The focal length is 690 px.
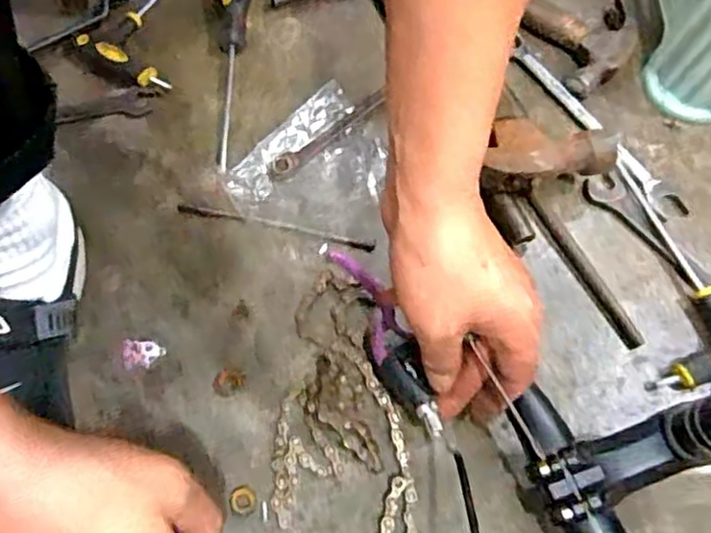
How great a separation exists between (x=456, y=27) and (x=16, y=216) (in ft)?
0.818

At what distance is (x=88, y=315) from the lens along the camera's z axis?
475 millimetres

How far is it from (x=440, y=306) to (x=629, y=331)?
0.229 m

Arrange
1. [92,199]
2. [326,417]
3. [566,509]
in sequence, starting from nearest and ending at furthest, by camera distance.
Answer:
[566,509] → [326,417] → [92,199]

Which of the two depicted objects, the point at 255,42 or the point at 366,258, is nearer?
the point at 366,258

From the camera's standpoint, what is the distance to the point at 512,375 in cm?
40.9

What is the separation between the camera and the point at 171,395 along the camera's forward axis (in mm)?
463

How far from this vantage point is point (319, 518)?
44.6 cm

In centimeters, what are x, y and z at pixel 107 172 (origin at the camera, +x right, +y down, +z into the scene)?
(-19.7, -7.5, 52.3)

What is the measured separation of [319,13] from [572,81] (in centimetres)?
22.9

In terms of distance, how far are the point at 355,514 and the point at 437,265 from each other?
191 millimetres

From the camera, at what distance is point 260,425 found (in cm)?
46.7

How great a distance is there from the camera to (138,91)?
22.09 inches

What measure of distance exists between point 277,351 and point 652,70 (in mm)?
411

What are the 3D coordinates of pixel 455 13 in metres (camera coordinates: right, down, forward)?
(0.043, -0.112, 0.305)

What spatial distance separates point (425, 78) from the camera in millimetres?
324

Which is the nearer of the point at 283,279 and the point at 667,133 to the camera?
the point at 283,279

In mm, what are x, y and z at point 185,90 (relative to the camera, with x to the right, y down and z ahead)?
(-144, -150, 565)

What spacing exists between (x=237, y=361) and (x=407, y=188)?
0.200 metres

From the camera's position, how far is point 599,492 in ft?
1.350

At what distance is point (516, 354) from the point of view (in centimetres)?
39.4

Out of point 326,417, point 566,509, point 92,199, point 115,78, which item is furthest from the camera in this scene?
point 115,78

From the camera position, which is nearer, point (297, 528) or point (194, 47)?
point (297, 528)
